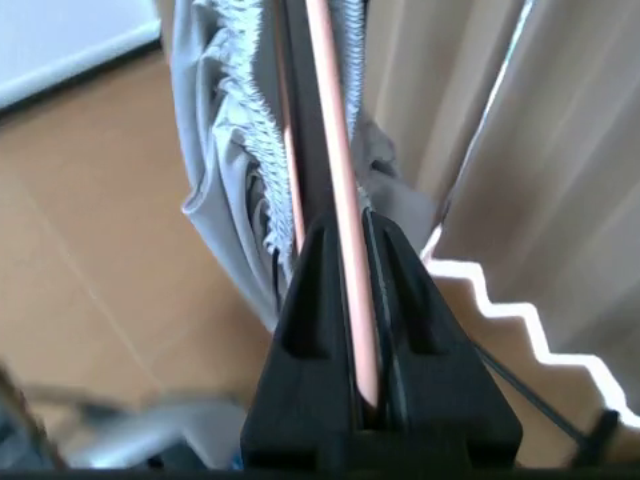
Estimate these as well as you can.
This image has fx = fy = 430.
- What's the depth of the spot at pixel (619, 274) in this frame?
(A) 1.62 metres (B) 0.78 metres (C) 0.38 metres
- B
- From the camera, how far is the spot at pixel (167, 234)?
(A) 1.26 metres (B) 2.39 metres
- A
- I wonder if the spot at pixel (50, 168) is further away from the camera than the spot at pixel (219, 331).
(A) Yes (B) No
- A
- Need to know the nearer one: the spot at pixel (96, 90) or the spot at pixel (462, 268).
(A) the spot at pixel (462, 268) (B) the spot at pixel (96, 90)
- A
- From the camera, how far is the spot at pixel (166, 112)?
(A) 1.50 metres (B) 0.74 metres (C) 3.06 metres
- A
